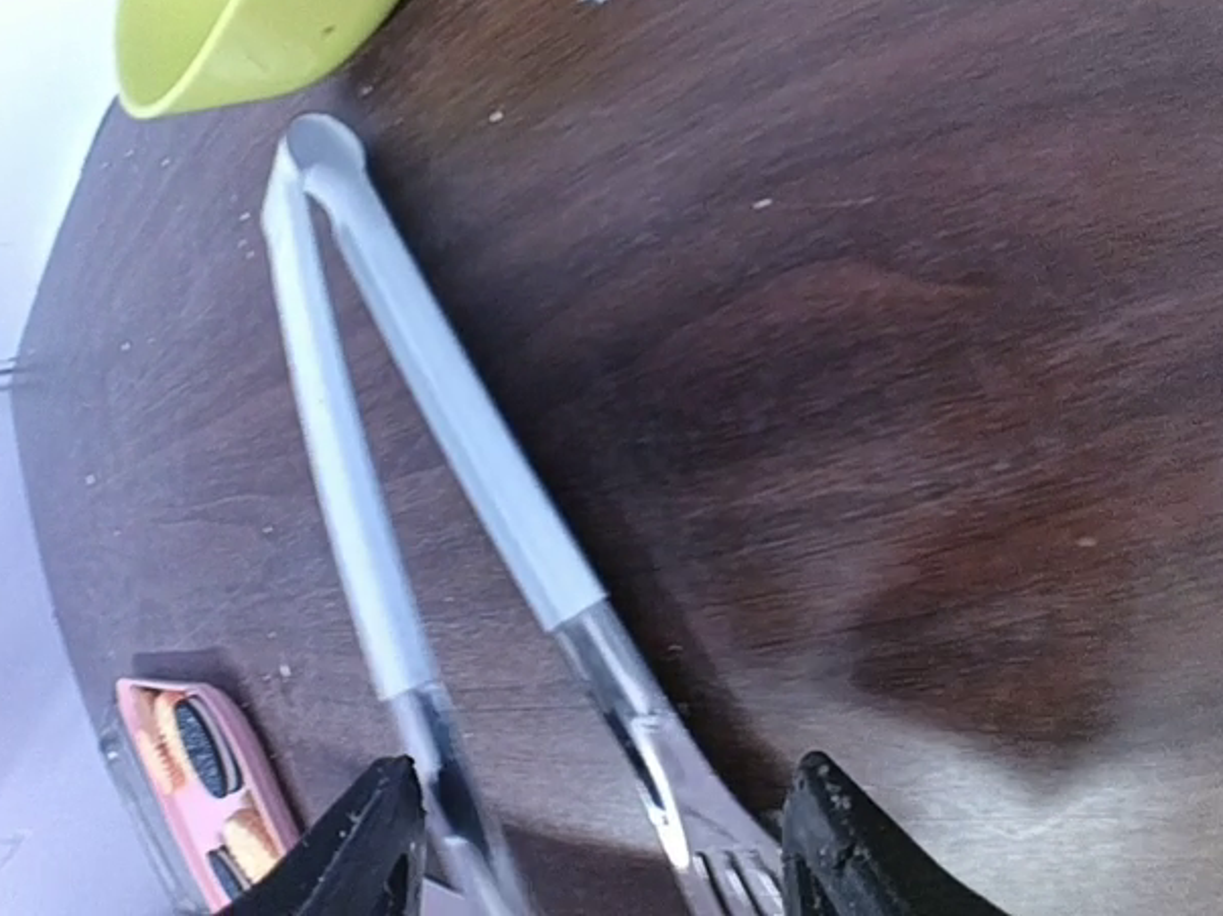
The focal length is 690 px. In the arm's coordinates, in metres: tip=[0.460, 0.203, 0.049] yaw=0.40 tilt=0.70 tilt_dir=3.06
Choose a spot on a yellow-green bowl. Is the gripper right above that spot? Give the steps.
Yellow-green bowl: pixel (224, 21)
Spot straight below the gripper: (708, 702)
Gap right in the image ≈ -0.063 m
Gap up in the image ≈ 0.126 m
Image right, in the arm's axes = (cos(yaw), sin(yaw)) = (cos(0.40), sin(0.40)) = (0.921, 0.389)
Image up, in the arm's axes = (-sin(yaw), cos(yaw)) = (-0.389, 0.921)
Move = gap right * image right + gap up * image up = -0.063 * (0.921, 0.389) + 0.126 * (-0.389, 0.921) = (-0.107, 0.092) m
New position = tip + move = (0.460, 0.203) + (-0.107, 0.092) = (0.353, 0.295) m
Length of the move = sqrt((-0.107)^2 + 0.092^2) = 0.141 m
Lined up (within 0.02 m)? 0.141 >= 0.02, so no
